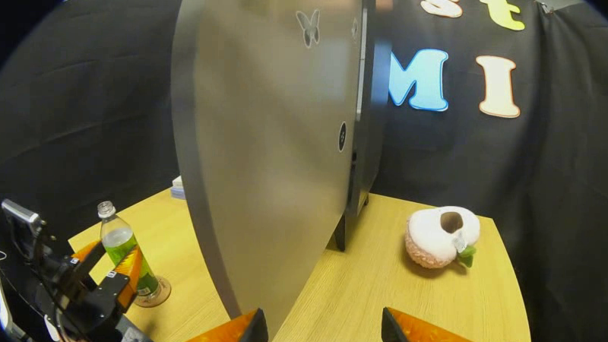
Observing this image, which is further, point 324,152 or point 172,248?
point 172,248

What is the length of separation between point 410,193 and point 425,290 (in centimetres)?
48.9

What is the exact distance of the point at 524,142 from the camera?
584 mm

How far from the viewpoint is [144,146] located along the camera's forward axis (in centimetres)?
99.8

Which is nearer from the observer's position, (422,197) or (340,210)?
(340,210)

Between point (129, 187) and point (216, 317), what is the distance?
3.395 ft

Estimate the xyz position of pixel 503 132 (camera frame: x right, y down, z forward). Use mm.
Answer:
(671, -184, 620)

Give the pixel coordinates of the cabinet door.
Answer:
[272,146]

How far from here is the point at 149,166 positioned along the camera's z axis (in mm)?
1045

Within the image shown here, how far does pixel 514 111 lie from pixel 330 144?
0.780 meters

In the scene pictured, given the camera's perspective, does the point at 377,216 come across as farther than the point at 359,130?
Yes

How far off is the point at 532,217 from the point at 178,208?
1.207 metres

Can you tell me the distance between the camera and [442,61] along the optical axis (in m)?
0.671

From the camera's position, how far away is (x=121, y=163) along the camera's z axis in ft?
3.088

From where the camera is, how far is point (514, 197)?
0.632 meters

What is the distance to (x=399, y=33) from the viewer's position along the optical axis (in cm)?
71.3

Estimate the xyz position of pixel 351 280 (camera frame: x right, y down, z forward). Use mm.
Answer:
(89, 233, 412)

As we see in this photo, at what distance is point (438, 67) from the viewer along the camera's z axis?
0.681 metres
